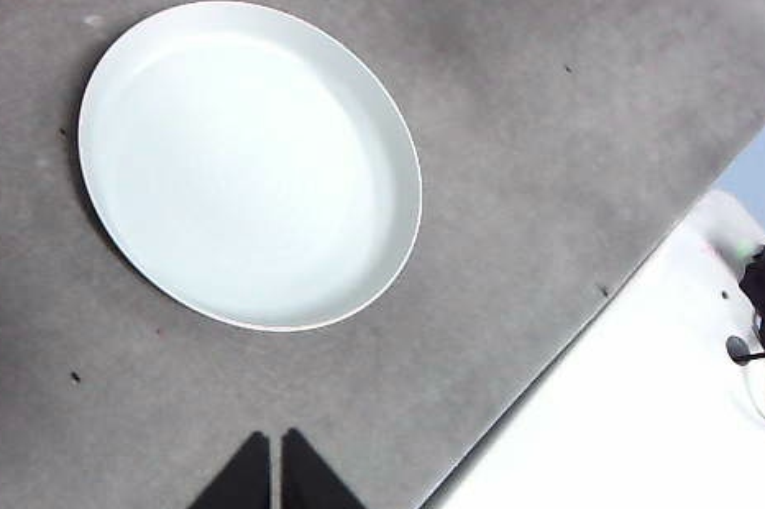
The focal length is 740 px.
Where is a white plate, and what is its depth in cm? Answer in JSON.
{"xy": [250, 163], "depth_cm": 39.9}
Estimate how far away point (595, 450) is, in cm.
42.4
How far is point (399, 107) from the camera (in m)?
0.455
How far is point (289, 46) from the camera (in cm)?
42.7
